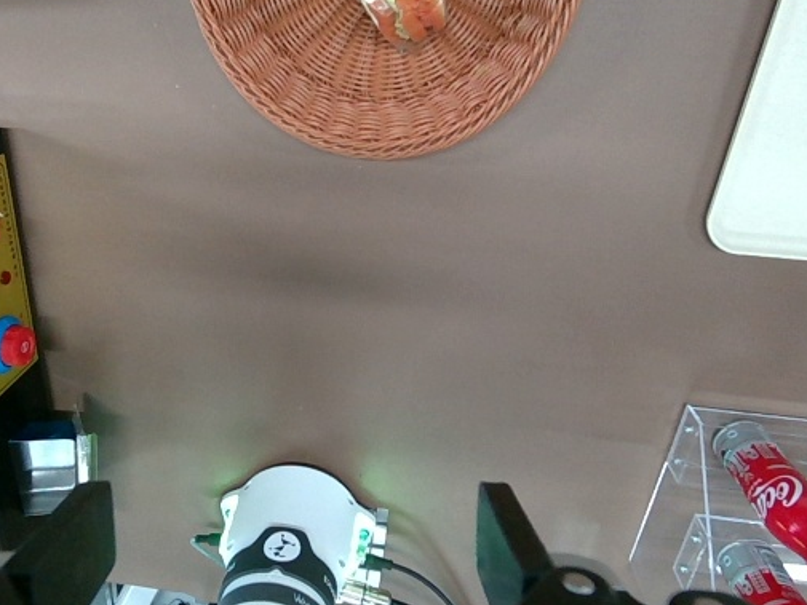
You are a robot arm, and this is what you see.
Left or right of the gripper: the basket at pixel x=294, y=39?
left
What's the image-vertical offset of the basket at pixel x=294, y=39 from the gripper's line in the wrist camera?
up by 0.204 m
What advance is still needed to bring the fingertips level with the basket at pixel x=294, y=39?
about 0.395 m
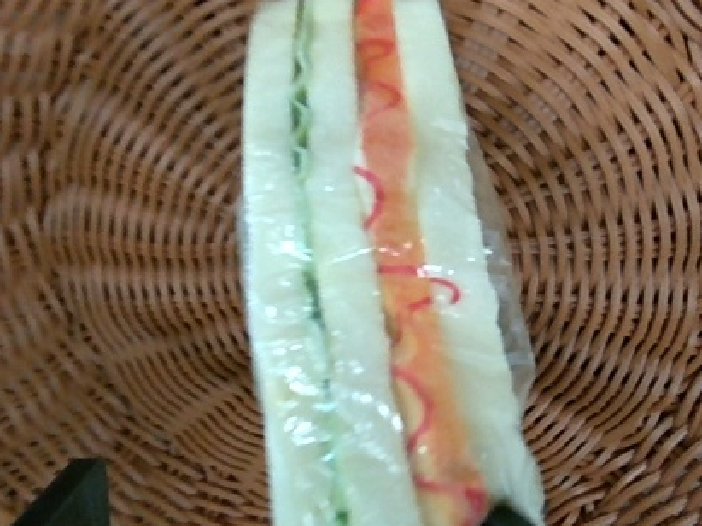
Left or right of the gripper: the basket at pixel x=672, y=11?
right
What's the image-vertical offset of the basket at pixel x=672, y=11 from the gripper's line in the wrist camera?
up by 0.114 m
What advance is still needed to bring the fingertips level with the basket at pixel x=672, y=11?
about 0.029 m
